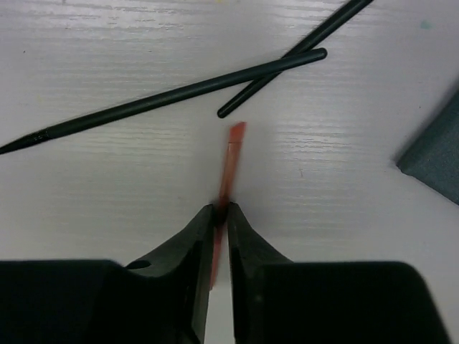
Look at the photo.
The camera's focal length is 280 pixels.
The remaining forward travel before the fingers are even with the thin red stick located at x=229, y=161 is 11 millimeters.
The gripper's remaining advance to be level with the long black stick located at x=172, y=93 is 24 millimeters.
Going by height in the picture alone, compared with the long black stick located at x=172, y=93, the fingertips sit lower.
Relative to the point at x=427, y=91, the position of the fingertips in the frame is lower.
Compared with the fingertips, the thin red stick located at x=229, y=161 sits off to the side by 5 millimeters to the right.
